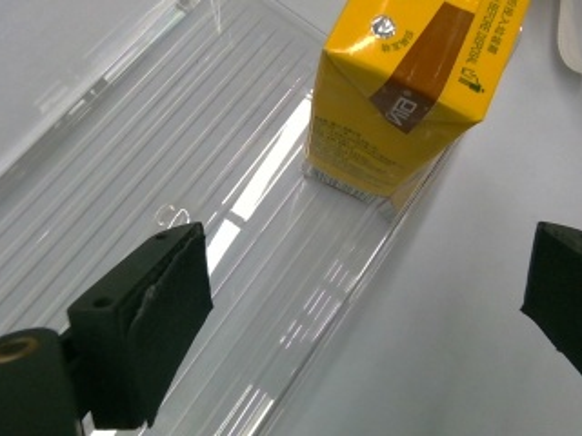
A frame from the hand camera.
The distance from the camera to the ribbed tray floor @ (124, 171) comes out to 19 centimeters.
The carton @ (402, 86) is at a depth of 9 centimeters.
In this photo, of point (22, 320) and point (120, 342), the more distant one is point (22, 320).
From the viewpoint of this photo, point (126, 344) is 7 centimeters away.
